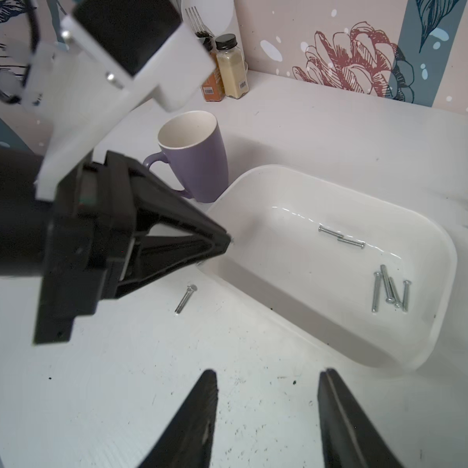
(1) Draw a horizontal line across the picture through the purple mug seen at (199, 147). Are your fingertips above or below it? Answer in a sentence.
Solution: The fingertips appear below the purple mug seen at (199, 147) in the picture.
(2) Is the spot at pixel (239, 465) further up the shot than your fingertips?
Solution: No.
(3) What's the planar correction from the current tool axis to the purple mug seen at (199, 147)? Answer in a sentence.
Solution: The in-plane displacement from the gripper axis to the purple mug seen at (199, 147) amounts to 3.3 inches left and 1.2 inches up.
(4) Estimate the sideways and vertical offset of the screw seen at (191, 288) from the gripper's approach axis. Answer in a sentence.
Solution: The alignment correction needed for the screw seen at (191, 288) in the gripper frame is 3.7 inches left and 4.5 inches down.
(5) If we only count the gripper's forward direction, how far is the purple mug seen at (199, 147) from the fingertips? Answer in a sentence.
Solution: The forward offset of the purple mug seen at (199, 147) from the gripper's fingertips along the tool axis is 10.4 inches.
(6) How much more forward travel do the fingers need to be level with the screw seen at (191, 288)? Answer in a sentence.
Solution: The forward offset of the screw seen at (191, 288) from the gripper's fingertips along the tool axis is 7.7 inches.
